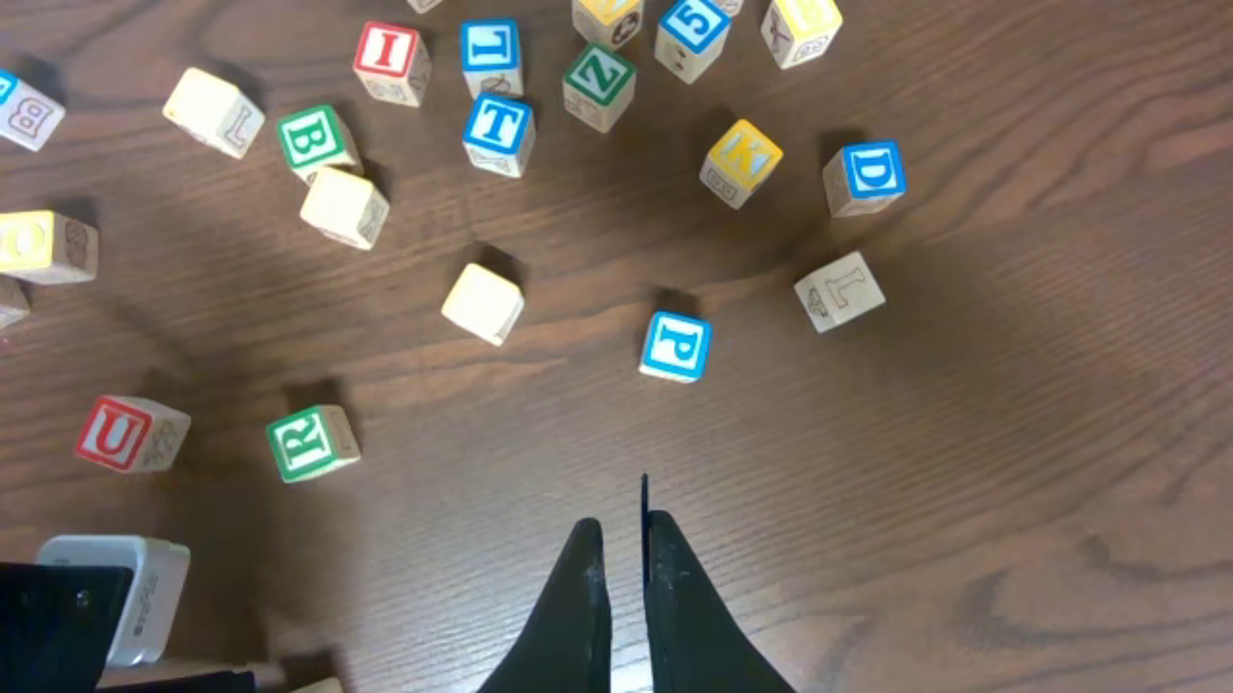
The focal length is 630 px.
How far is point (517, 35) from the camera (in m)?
0.34
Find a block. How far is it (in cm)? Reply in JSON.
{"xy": [49, 243], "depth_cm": 31.4}
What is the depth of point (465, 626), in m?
0.32
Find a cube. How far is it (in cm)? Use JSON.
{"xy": [314, 445], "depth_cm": 30.4}
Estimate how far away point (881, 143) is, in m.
0.34
